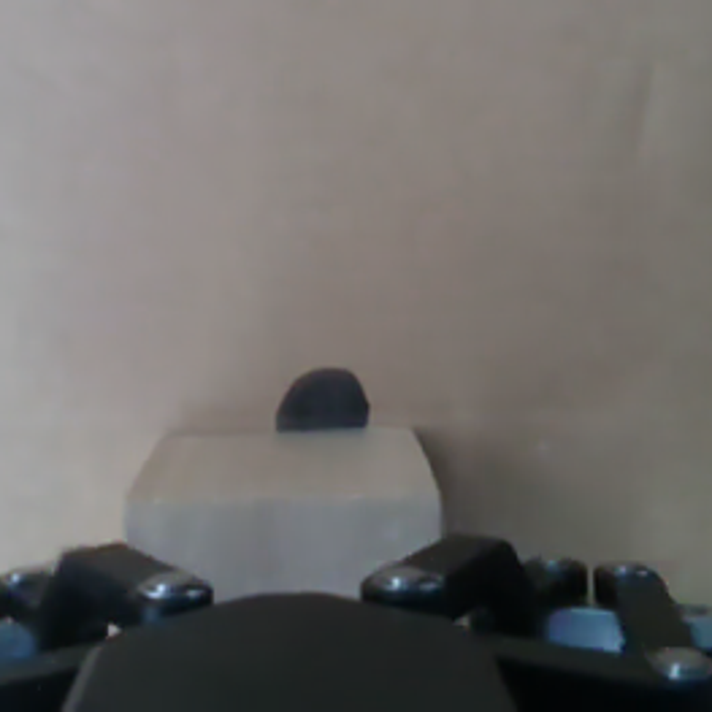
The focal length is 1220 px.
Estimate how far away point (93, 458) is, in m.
0.290
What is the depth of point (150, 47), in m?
0.286
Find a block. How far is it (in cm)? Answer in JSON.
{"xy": [274, 510], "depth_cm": 19.5}
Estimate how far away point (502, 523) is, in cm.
29.0
